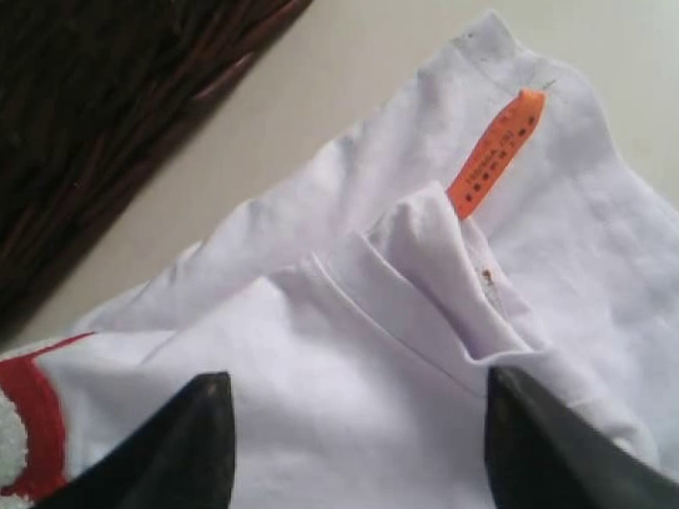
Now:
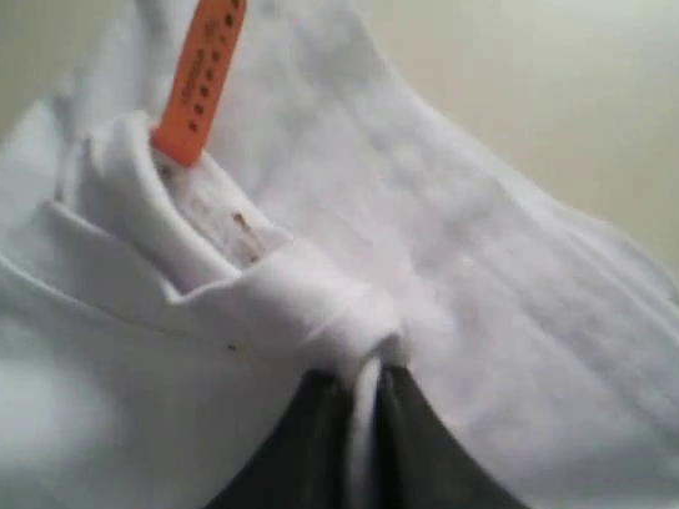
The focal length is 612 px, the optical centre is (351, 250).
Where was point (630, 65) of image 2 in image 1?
out of view
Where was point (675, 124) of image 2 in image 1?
out of view
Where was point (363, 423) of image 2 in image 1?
moved
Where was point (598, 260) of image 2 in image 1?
out of view
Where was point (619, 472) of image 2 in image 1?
out of view
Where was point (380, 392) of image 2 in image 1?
on the gripper
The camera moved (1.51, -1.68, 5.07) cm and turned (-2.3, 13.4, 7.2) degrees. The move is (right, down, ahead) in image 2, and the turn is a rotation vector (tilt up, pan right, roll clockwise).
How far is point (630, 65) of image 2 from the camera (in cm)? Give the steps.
In image 1: out of view, so can't triangulate
Estimated depth ≈ 21.8 cm
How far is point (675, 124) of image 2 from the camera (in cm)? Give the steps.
In image 1: out of view, so can't triangulate
Estimated depth ≈ 21.0 cm
